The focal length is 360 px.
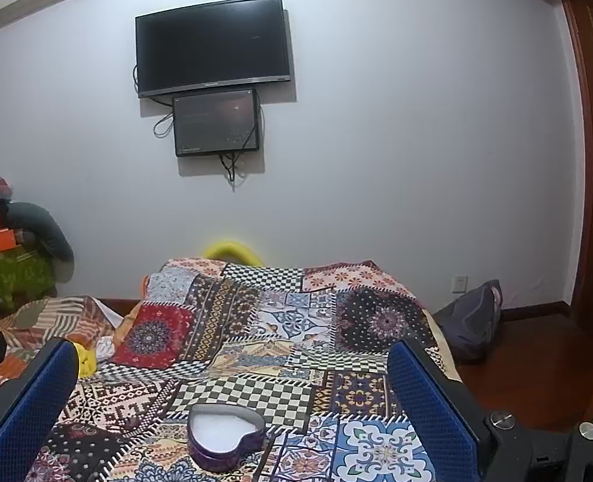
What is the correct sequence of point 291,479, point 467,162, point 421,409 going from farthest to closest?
point 467,162 > point 291,479 > point 421,409

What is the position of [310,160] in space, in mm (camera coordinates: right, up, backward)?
(73, 374, -1674)

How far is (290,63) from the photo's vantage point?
5.058ft

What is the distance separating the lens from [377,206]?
1.731 metres

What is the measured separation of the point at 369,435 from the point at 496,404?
1207 millimetres

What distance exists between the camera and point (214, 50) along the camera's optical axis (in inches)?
58.26

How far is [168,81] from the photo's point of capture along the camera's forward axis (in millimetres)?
1506

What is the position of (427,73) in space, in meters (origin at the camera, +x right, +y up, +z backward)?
(0.674, 0.809, -1.575)

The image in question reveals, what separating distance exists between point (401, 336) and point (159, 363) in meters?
0.574

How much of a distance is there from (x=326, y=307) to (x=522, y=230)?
145.5 cm

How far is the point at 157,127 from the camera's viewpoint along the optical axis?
1625 millimetres

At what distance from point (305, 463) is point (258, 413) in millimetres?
118

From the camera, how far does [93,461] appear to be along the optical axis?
329 millimetres

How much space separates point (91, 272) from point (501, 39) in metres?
2.626

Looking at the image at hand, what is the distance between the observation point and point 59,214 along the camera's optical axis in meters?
1.702

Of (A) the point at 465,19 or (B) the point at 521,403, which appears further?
(A) the point at 465,19

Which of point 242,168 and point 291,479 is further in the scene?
point 242,168

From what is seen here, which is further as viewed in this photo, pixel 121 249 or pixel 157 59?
pixel 121 249

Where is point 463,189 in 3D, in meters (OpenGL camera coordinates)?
(0.864, 0.257, -1.708)

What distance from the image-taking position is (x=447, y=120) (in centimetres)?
162.8

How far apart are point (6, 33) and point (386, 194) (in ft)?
8.057

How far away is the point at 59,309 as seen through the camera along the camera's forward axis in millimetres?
1141

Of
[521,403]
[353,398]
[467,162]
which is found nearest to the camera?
[353,398]
